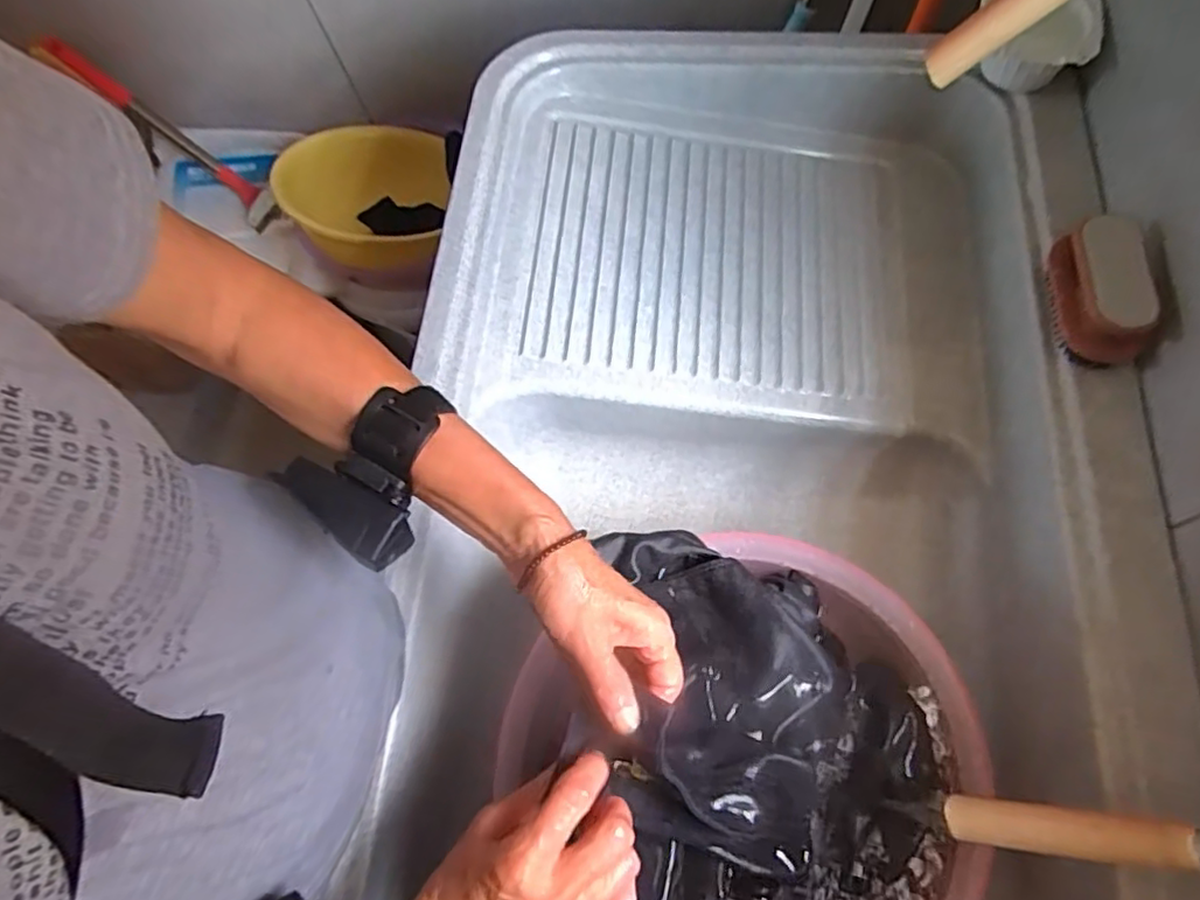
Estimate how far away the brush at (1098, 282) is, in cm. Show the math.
Edge pixels: (1104, 215), (1104, 368)
Actual size parallel to the image plane: about 11.2 cm
Apparent size = 368 - 215 = 153 px
Focal length: about 680 px
Depth = focal length * actual size / apparent size = 680 * 11.2 / 153 = 49.8 cm
